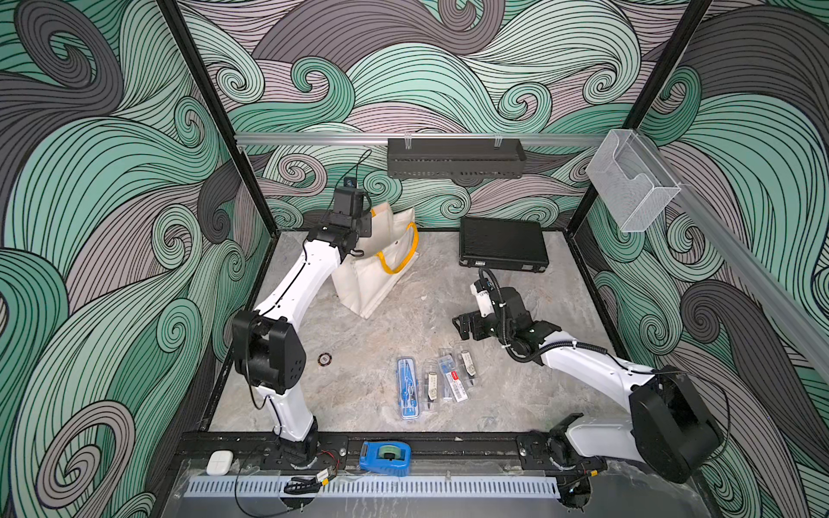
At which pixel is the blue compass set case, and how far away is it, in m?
(407, 378), 0.851 m
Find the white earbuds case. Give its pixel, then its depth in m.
(219, 463), 0.721 m
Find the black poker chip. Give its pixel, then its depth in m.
(325, 359), 0.901 m
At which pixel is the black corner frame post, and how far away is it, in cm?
(694, 12), 71.9 cm
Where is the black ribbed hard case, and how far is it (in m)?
(479, 237), 1.143 m
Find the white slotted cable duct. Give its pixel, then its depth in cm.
(194, 487), 71.1 cm
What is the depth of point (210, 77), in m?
0.848
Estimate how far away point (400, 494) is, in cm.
69.8
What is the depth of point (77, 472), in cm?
53.5
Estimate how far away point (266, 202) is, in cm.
117.8
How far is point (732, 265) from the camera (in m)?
0.624
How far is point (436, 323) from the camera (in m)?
0.978
